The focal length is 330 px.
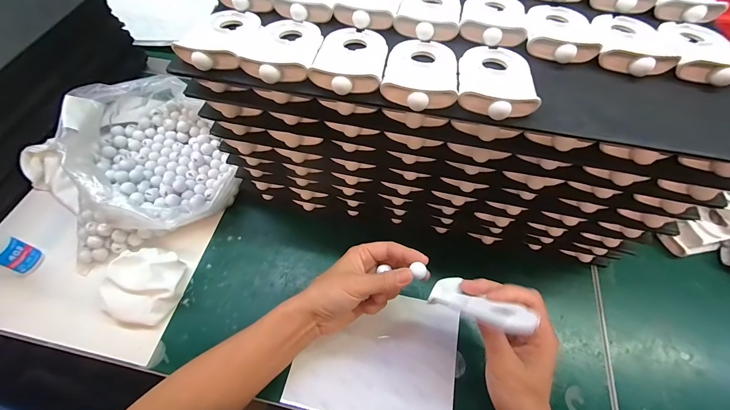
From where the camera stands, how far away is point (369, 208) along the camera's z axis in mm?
435

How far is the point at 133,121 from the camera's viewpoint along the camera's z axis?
0.493 m

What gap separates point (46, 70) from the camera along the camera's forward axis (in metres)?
0.450

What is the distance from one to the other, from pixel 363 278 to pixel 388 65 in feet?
0.628

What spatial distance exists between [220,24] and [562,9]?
1.051ft

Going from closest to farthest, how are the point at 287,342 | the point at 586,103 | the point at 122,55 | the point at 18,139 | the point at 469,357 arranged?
the point at 586,103, the point at 287,342, the point at 469,357, the point at 18,139, the point at 122,55

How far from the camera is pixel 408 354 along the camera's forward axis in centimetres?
36.5

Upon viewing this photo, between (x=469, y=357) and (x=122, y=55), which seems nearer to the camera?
(x=469, y=357)

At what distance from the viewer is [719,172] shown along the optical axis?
25.3 centimetres

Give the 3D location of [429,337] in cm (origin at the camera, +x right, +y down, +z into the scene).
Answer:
(7.3, 15.2, 37.3)

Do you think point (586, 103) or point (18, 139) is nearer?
point (586, 103)

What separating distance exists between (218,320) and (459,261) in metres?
0.308

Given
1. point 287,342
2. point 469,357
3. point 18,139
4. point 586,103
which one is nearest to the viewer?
point 586,103

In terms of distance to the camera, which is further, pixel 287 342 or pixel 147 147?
pixel 147 147

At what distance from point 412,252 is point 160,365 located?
29.6 centimetres

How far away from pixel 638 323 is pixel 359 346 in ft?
1.089

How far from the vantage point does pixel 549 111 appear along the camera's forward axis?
0.825ft

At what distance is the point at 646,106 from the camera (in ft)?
0.871

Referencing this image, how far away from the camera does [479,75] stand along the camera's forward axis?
26.7 cm

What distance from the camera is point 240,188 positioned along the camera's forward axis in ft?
1.462

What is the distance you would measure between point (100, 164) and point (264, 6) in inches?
12.38

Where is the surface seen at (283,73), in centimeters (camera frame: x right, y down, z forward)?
(-6.7, -10.7, 26.6)

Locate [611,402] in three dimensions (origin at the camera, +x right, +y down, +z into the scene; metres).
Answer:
(0.257, 0.207, 0.340)
